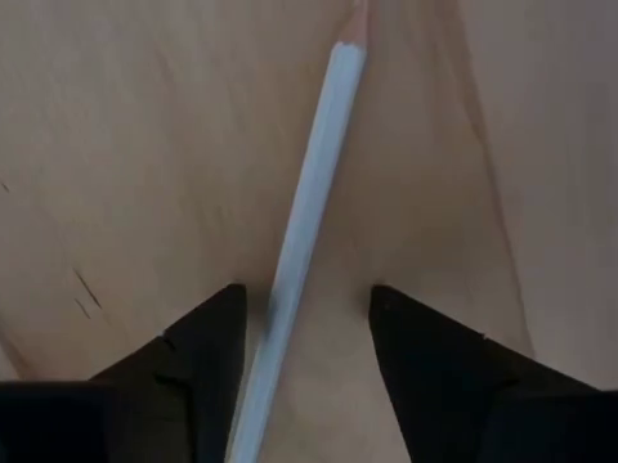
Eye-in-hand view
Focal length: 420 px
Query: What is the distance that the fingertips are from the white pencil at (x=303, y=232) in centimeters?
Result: 2.4
